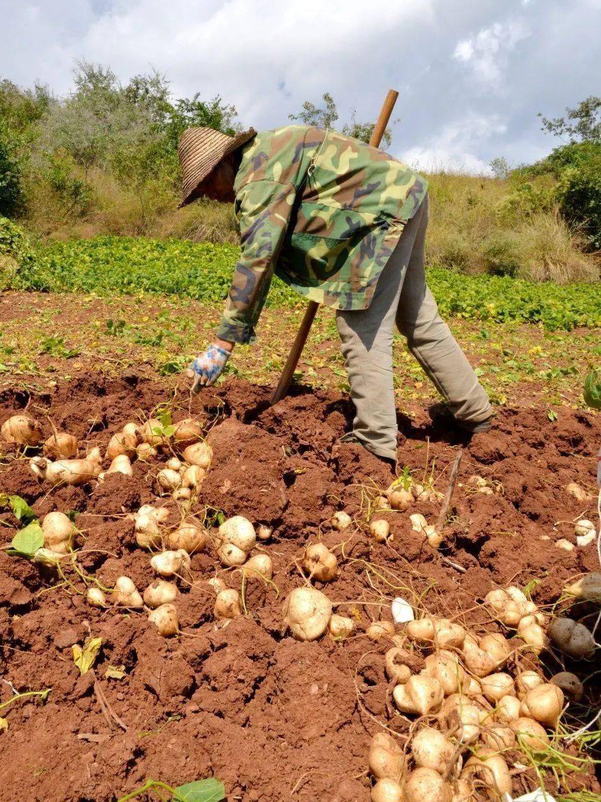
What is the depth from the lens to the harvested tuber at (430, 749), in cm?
183.7
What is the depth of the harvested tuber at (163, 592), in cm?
242.4
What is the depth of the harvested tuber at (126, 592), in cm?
243.8
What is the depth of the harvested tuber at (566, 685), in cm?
215.4
